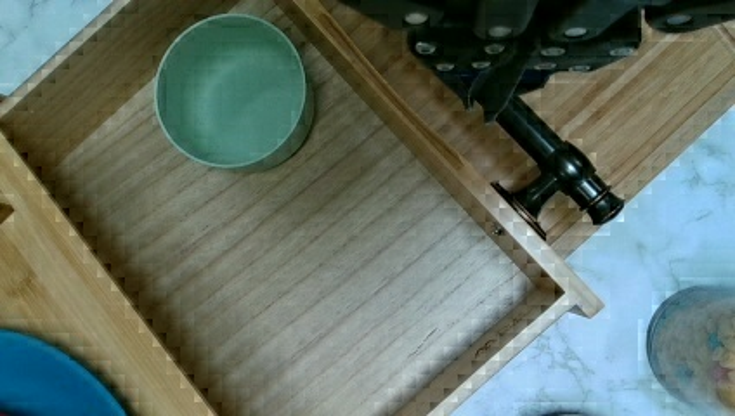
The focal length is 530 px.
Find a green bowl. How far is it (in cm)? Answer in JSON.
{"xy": [233, 92], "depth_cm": 43.0}
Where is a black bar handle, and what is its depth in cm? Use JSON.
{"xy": [555, 170], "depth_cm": 34.9}
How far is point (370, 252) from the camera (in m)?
0.42
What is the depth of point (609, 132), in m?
0.42
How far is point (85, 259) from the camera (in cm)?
33.4
